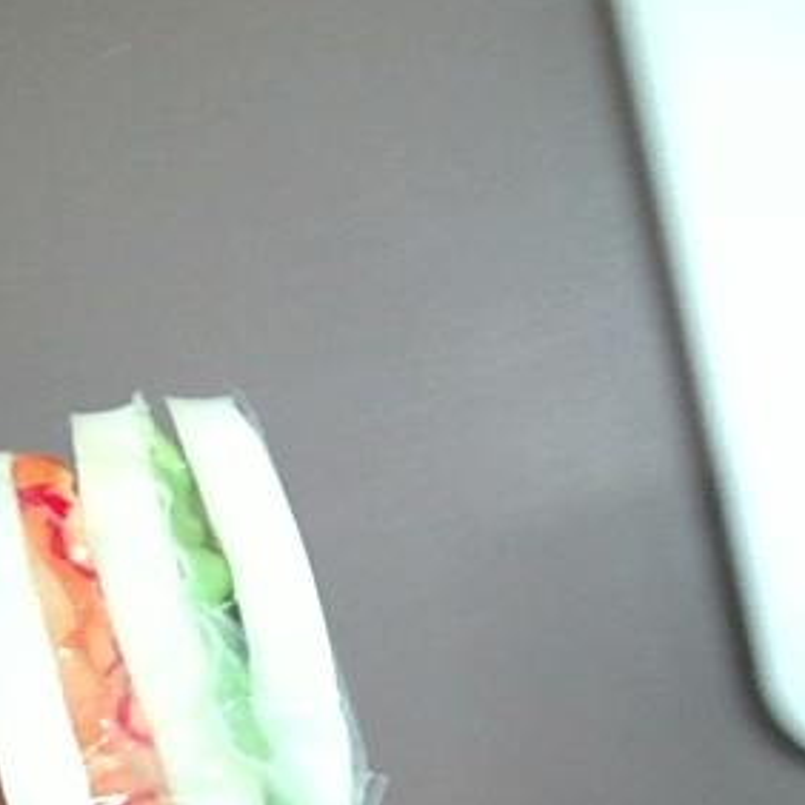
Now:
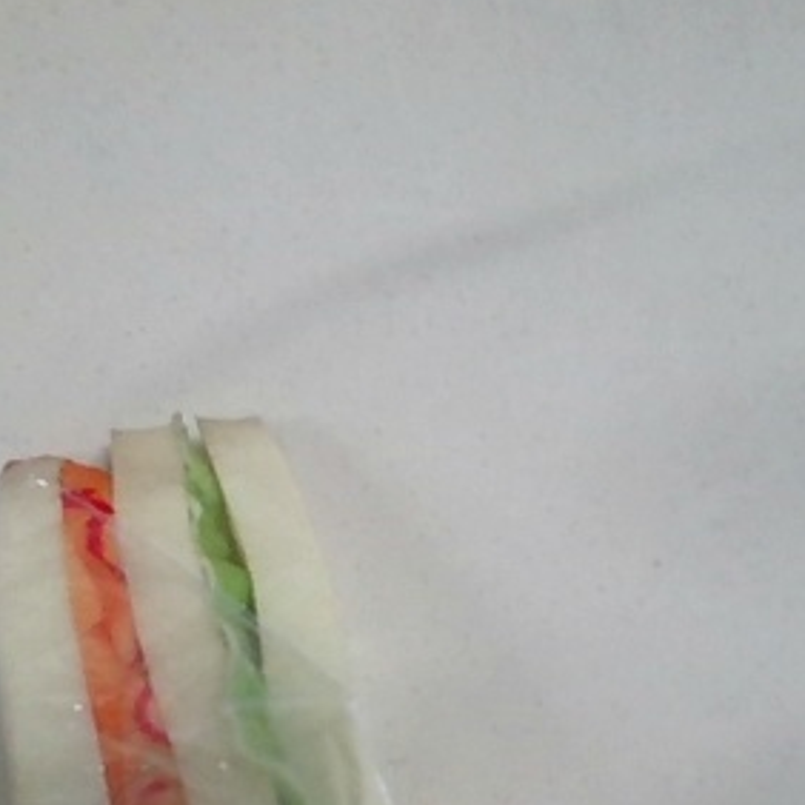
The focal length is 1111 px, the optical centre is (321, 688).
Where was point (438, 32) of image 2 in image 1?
out of view
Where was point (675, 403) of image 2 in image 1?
out of view
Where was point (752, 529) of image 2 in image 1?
out of view
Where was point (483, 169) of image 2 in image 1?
out of view
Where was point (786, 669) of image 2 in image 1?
out of view
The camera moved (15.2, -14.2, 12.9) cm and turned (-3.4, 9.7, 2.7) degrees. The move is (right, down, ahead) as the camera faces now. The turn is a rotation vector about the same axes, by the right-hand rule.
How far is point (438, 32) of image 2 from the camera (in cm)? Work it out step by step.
In image 1: out of view, so can't triangulate
Estimated depth ≈ 19.7 cm
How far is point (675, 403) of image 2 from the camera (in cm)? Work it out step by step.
In image 1: out of view, so can't triangulate
Estimated depth ≈ 20.8 cm
